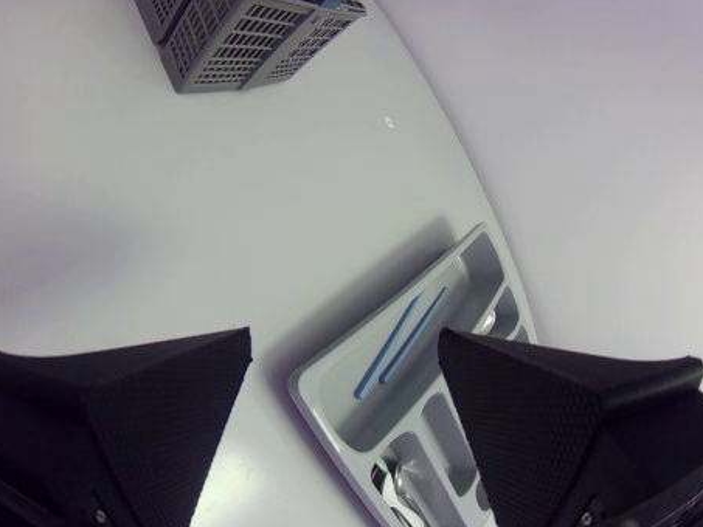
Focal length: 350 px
Tell me the distance from the viewpoint to the spot at pixel (320,27). A rough figure will do. The spot at pixel (320,27) sits about 24 cm away.
From the camera, how far is the spot at pixel (481,444)? A rough figure will do. About 8 cm.
How far is the spot at pixel (529,14) away from the spot at pixel (453,118)? A rough figure will do. That's roughly 29 cm.
the depth at the spot at pixel (453,118)? A rough figure will do. 68 cm from the camera.
How far from the camera would you say the spot at pixel (494,206) is? A rough figure will do. Its depth is about 70 cm.
is the spot at pixel (529,14) behind the spot at pixel (292,259) depth-wise Yes
